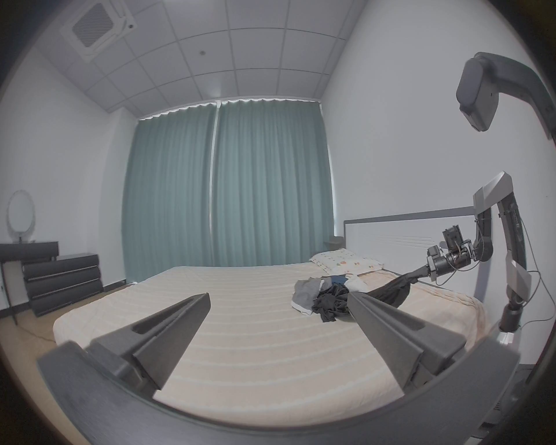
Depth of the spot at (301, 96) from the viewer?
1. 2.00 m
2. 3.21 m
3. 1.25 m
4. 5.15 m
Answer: 1
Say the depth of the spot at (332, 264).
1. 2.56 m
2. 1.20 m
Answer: 2
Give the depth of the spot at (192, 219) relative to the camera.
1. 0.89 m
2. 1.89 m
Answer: 2
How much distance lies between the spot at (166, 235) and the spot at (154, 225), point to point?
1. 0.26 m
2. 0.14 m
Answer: 1
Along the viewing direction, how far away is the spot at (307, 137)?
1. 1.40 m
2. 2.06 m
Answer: 2
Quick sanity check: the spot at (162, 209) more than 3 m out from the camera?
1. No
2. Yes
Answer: 1
